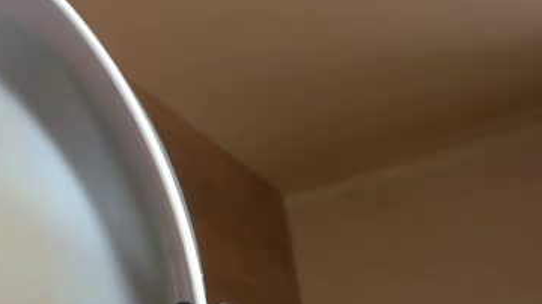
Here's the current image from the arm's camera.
- point column 82, row 175 camera distance: 105 mm
- closer to viewer point column 503, row 133 vs point column 398, row 98: point column 398, row 98
- depth reading for point column 309, row 115: 693 mm
- real distance point column 503, row 133 to point column 309, row 115: 334 mm
- point column 196, row 88 distance to camera: 597 mm
- shallower of point column 521, row 106 and point column 453, row 35: point column 453, row 35
